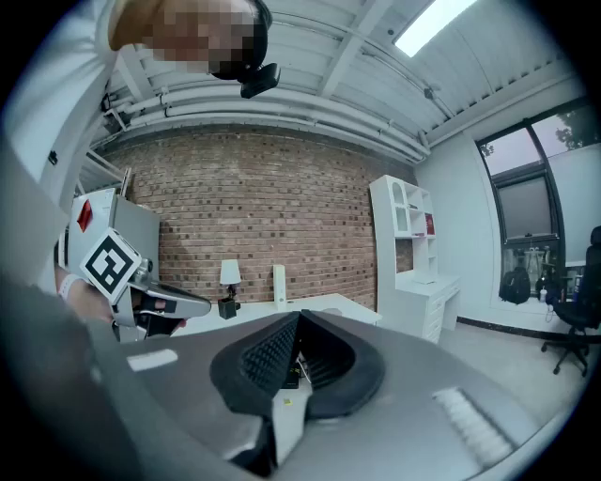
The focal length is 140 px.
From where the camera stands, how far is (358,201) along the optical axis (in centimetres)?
150.8

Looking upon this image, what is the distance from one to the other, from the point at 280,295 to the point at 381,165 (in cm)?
208.1

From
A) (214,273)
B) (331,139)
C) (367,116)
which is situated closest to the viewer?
(214,273)

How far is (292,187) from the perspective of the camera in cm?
130.0

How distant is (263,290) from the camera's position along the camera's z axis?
1.15m

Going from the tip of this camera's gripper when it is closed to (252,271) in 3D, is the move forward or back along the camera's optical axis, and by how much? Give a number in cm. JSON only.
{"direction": "forward", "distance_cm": 103.4}

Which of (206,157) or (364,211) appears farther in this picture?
(364,211)

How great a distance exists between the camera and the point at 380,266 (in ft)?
4.55

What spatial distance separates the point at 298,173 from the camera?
1.33m

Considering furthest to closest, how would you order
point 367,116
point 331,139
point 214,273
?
point 331,139
point 367,116
point 214,273

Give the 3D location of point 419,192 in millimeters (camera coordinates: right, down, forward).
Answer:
(1527, -623, 1459)

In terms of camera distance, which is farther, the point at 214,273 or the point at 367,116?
the point at 367,116

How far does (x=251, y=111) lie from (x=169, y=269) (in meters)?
1.66

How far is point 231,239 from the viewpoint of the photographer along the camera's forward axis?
111.4cm

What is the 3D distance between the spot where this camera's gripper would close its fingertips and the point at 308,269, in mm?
1195

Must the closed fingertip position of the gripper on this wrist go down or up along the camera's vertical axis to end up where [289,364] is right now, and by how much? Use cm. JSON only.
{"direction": "down", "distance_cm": 3.9}

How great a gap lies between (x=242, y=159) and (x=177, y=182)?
2.144 feet

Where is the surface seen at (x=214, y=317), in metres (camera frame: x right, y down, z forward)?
(-0.585, 0.522, 0.813)

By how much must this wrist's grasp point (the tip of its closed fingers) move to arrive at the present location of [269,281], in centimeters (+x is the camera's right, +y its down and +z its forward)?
(-26.2, 29.7, 106.7)

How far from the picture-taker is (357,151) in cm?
160.0

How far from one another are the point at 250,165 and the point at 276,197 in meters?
0.41

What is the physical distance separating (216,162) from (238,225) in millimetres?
663

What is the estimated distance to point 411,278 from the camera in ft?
4.75

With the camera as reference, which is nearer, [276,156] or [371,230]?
[276,156]

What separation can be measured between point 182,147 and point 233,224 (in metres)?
1.01

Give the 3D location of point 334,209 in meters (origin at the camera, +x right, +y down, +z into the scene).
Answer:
(0.351, -0.322, 1.409)

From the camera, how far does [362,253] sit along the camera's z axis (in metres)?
1.47
